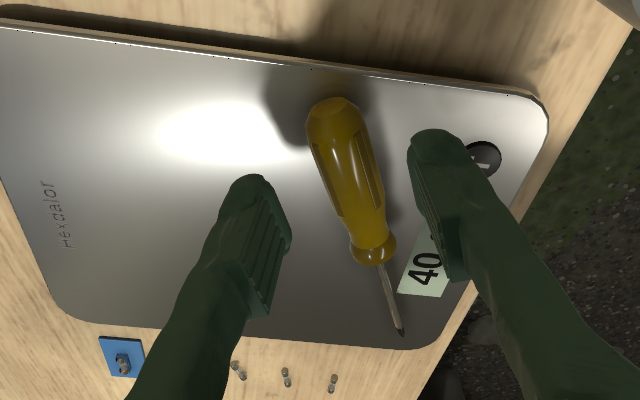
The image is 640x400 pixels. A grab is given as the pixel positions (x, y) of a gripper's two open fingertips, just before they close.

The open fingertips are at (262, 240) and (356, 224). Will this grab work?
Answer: No

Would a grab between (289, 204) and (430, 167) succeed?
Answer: Yes

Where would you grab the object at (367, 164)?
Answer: [[302, 190], [408, 164]]

